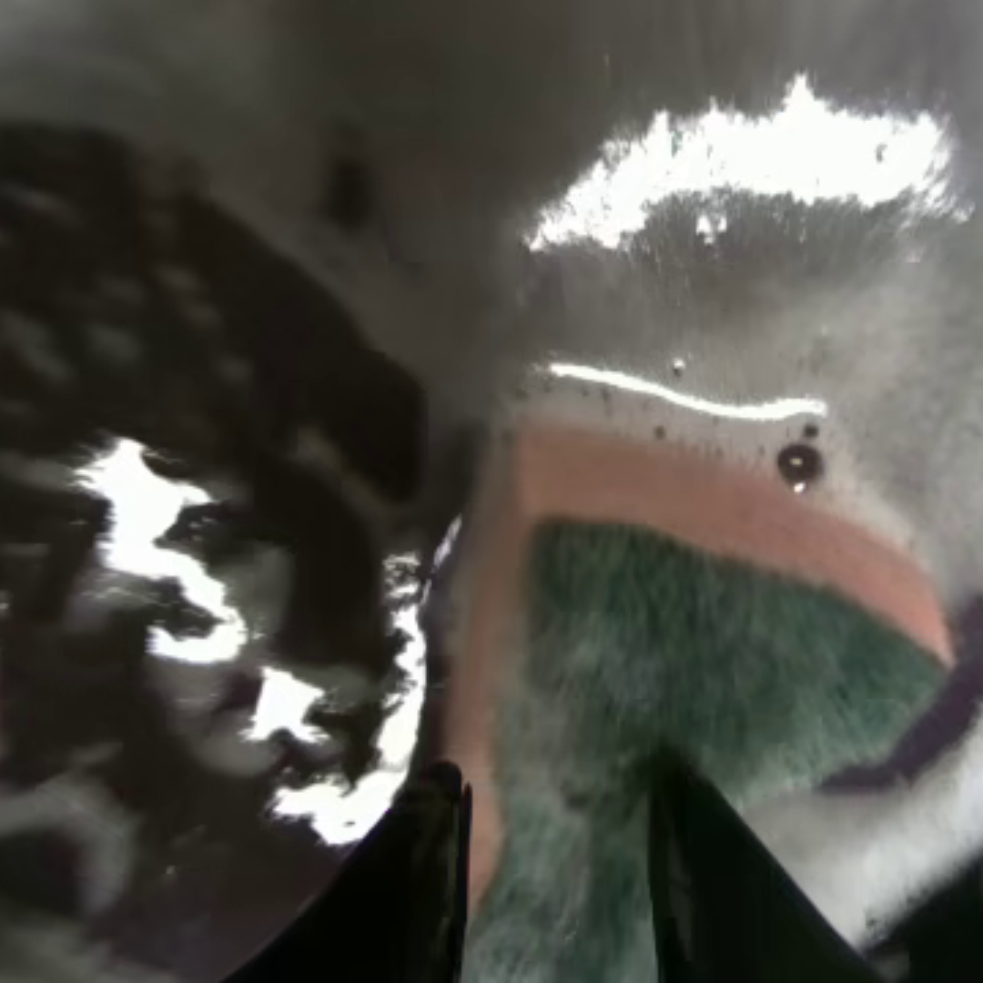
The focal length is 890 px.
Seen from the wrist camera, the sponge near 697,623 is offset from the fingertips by 1.7 centimetres right.
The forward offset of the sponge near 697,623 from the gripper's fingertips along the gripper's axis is 1.9 centimetres.
